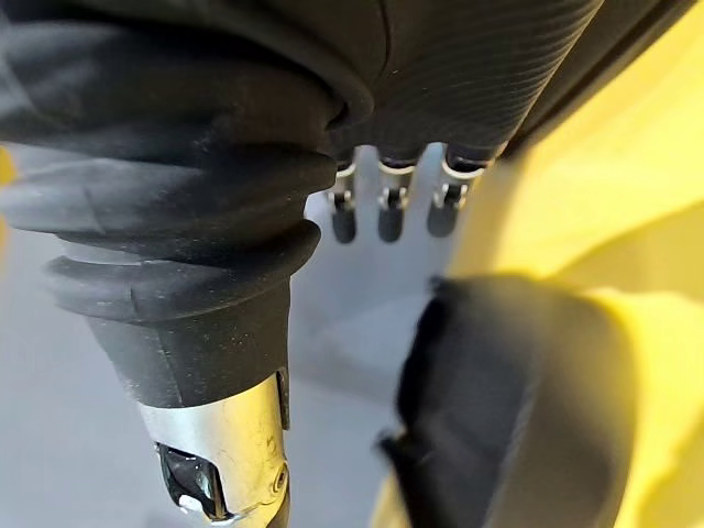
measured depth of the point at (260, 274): 5.7 centimeters.
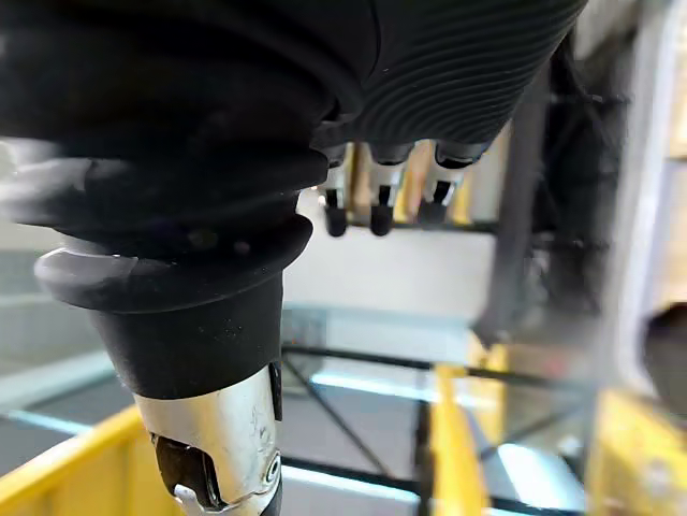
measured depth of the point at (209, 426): 7.1 centimeters.
